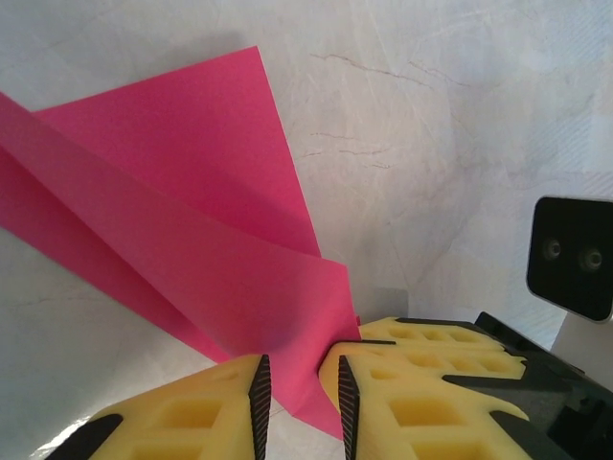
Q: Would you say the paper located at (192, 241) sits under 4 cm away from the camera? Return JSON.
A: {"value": false}
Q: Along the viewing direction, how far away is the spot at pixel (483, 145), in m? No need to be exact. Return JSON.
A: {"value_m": 0.21}
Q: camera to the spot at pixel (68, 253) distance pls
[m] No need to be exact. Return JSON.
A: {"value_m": 0.08}
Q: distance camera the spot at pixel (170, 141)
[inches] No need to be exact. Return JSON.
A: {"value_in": 4}
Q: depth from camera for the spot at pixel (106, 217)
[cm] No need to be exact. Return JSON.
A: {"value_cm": 8}
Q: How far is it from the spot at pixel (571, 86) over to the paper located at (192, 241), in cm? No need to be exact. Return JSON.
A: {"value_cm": 33}
